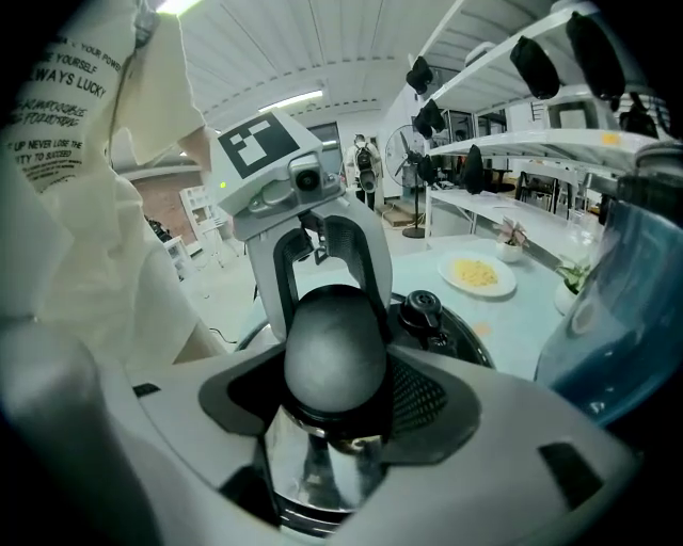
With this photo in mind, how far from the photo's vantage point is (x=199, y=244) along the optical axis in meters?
3.990

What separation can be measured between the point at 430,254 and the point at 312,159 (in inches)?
13.51

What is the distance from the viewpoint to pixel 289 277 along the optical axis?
5.18 inches

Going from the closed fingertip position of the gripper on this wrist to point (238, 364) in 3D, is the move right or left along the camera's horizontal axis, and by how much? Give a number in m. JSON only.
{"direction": "left", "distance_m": 0.036}

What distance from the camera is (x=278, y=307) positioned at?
0.114 meters

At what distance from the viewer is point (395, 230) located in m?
2.501

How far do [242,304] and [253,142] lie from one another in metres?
1.824

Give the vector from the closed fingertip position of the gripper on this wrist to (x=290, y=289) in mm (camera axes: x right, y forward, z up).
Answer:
(-32, 20, 36)

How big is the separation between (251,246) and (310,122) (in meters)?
5.265

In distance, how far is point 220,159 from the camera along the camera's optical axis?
0.095 m

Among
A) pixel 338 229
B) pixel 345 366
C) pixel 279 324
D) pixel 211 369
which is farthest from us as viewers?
pixel 338 229

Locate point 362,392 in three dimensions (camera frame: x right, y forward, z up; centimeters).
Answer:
(1.1, 6.2, -5.6)

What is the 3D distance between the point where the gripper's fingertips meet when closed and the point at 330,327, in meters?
0.024

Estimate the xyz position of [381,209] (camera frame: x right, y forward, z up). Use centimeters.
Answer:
(98.9, 355.6, 137.1)

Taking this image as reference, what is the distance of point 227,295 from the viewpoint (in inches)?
68.63

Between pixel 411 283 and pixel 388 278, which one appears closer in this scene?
pixel 388 278

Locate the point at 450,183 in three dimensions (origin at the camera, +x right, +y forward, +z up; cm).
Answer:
(335.0, 393.8, 253.5)

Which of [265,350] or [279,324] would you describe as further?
[279,324]

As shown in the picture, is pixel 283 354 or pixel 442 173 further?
pixel 442 173

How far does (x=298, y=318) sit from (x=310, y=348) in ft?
0.090

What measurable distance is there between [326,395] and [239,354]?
4.6cm

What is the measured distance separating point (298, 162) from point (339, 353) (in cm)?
13.1

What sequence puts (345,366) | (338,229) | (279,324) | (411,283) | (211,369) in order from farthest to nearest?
1. (411,283)
2. (338,229)
3. (279,324)
4. (345,366)
5. (211,369)

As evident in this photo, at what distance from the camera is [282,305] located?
115 mm

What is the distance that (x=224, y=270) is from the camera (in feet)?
8.012

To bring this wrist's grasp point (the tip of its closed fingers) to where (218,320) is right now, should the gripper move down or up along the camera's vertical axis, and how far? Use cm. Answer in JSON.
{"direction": "down", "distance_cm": 47.6}

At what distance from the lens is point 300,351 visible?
0.087 m
